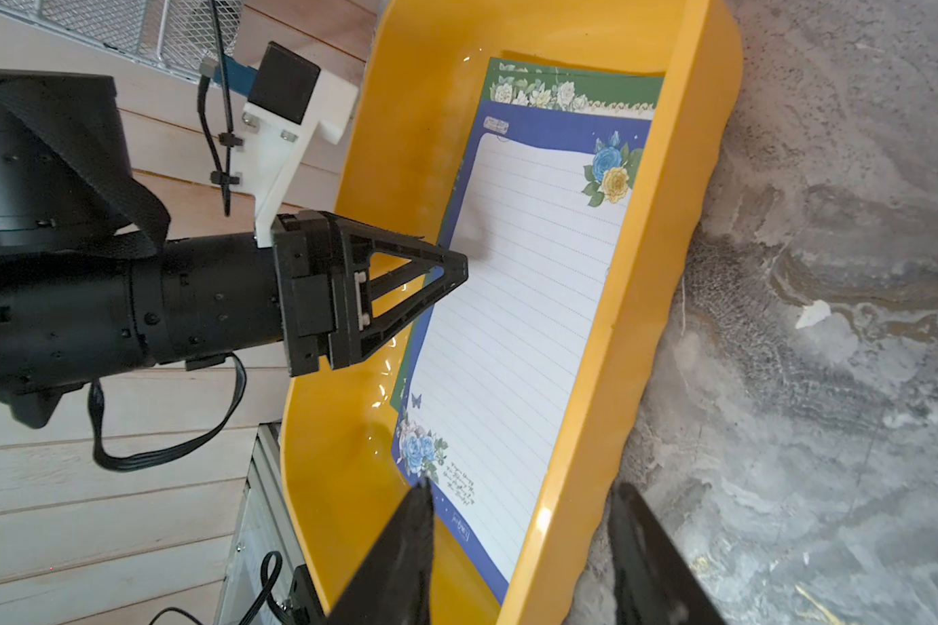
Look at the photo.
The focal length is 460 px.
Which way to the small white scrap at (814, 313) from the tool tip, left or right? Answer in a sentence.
Measured against the claw, the small white scrap at (814, 313) lies right.
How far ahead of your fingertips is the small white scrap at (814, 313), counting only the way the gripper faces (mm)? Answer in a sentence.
For the fingertips to be even with the small white scrap at (814, 313), the arm must advance 77 mm.
